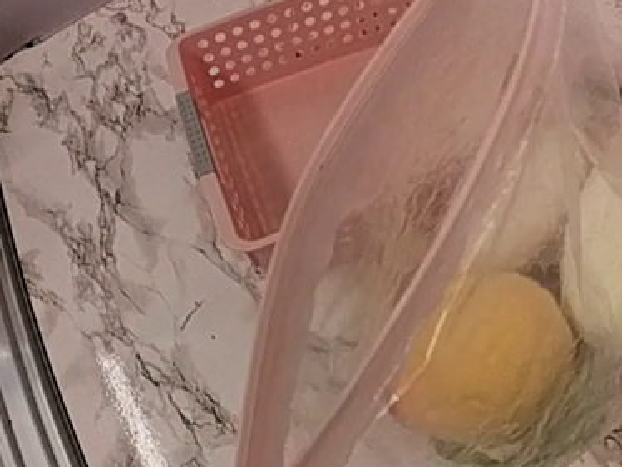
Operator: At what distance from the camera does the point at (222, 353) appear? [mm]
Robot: It's about 394 millimeters away.
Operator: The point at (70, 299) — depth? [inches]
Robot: Somewhere near 17.1 inches.
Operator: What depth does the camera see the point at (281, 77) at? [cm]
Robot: Around 49.8 centimeters.
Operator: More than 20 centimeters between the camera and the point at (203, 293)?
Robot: Yes.
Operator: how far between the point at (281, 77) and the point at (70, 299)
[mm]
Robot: approx 261 millimeters
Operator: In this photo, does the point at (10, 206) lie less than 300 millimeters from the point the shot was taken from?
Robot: No.
